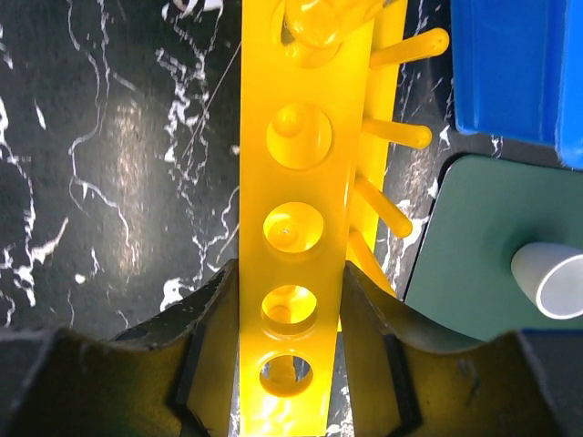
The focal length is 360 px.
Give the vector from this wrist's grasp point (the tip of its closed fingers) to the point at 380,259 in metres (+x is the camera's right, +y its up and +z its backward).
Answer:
(0.058, -0.005, -0.087)

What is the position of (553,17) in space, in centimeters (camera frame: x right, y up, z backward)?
(9.2, 7.3, -12.6)

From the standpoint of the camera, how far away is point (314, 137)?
0.116 m

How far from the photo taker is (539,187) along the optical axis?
8.97 inches

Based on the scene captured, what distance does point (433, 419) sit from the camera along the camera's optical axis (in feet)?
0.187

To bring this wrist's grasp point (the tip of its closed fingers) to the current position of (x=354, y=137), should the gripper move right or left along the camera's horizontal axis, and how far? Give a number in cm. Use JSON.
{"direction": "right", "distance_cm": 2.1}

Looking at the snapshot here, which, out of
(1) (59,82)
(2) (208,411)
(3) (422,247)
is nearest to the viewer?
(2) (208,411)

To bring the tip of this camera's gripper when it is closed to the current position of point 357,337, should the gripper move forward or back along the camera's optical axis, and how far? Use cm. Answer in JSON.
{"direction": "back", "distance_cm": 4.3}

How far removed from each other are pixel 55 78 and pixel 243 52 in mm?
134

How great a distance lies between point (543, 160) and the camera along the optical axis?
22.4cm

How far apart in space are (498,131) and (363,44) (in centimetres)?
10.7

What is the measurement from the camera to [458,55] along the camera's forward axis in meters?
0.189

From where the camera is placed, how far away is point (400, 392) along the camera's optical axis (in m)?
0.064

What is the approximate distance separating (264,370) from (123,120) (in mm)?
147

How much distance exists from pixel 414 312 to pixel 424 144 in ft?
0.196

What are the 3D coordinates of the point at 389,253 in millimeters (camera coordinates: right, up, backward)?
(62, -21, -235)

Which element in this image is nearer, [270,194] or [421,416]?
[421,416]

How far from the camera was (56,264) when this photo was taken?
21.3 cm

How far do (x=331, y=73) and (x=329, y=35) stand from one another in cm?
1.1

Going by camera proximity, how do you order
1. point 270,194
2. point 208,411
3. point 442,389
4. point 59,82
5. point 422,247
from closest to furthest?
point 442,389
point 208,411
point 270,194
point 59,82
point 422,247

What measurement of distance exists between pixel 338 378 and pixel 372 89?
20.5 centimetres

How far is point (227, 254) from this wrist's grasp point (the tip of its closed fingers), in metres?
0.085

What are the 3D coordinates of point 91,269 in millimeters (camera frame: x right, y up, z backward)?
(-125, -29, -217)

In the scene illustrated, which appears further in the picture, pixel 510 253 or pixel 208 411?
pixel 510 253

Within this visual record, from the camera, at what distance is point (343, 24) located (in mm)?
98

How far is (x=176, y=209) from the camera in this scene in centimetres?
21.0

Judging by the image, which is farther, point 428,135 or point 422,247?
point 422,247
